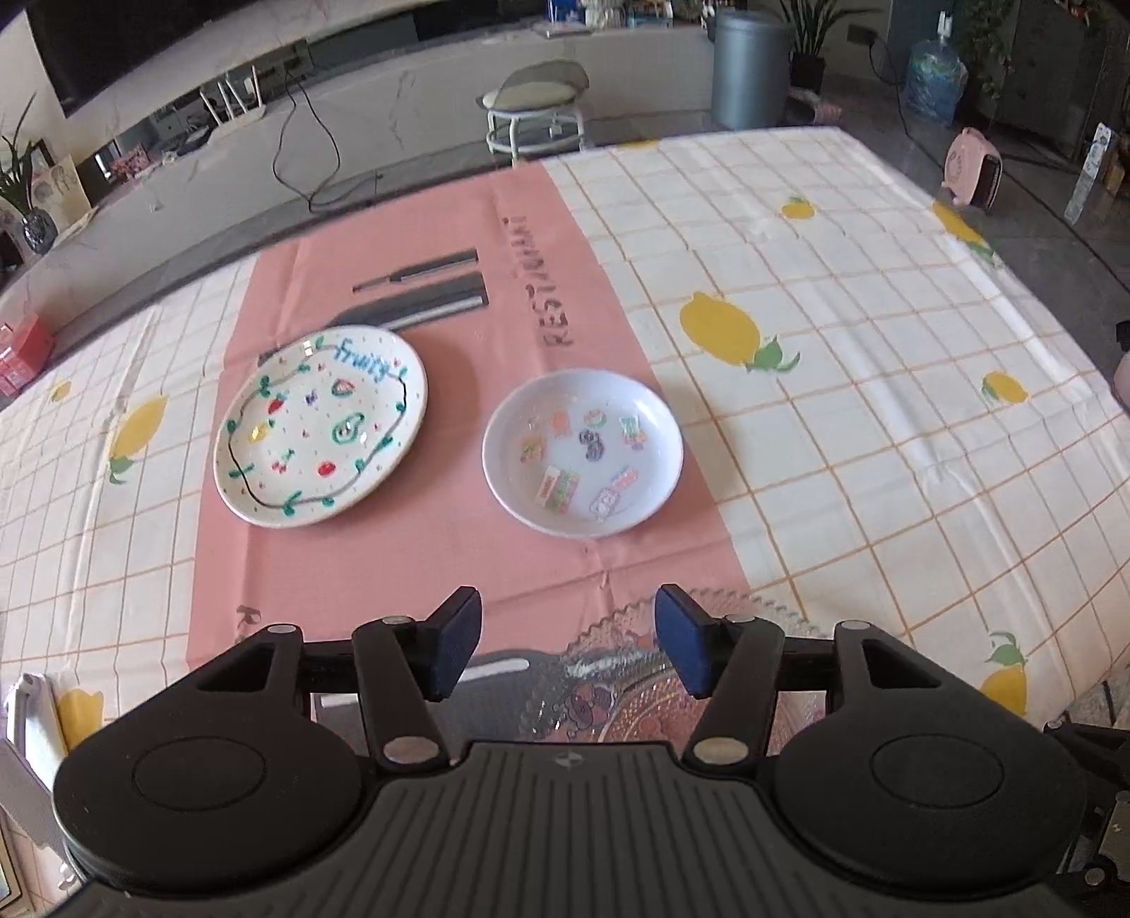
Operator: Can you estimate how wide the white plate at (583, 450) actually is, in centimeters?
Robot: About 9.8 cm, judging by the image.
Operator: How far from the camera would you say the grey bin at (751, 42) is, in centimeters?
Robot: The camera is 106.0 cm from the grey bin at (751, 42).
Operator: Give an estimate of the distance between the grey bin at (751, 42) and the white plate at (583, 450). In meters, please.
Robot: It comes to 1.537 m.
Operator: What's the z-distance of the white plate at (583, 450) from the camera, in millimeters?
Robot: The camera is 269 mm from the white plate at (583, 450).
